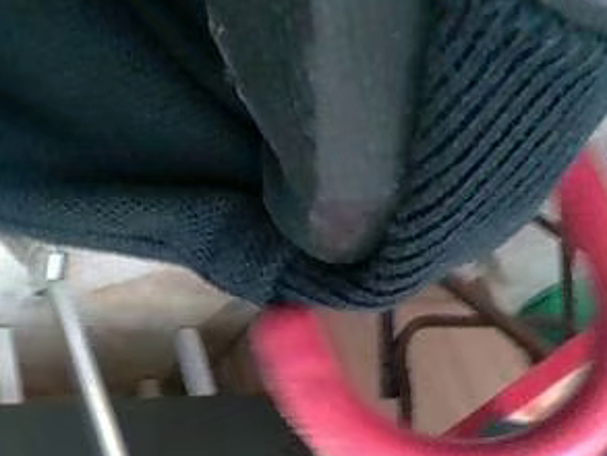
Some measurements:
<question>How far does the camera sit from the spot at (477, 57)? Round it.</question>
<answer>0.07 meters</answer>
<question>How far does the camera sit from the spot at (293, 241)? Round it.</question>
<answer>0.09 meters</answer>
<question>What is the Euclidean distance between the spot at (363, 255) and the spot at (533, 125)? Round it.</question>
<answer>0.02 meters</answer>
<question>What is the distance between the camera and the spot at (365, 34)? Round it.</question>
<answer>0.08 meters</answer>
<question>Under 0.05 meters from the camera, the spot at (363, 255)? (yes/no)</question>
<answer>no</answer>
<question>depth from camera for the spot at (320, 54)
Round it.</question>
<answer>0.08 meters</answer>
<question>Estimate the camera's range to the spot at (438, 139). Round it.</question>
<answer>0.07 meters</answer>
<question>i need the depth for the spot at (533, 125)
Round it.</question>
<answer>0.07 meters</answer>
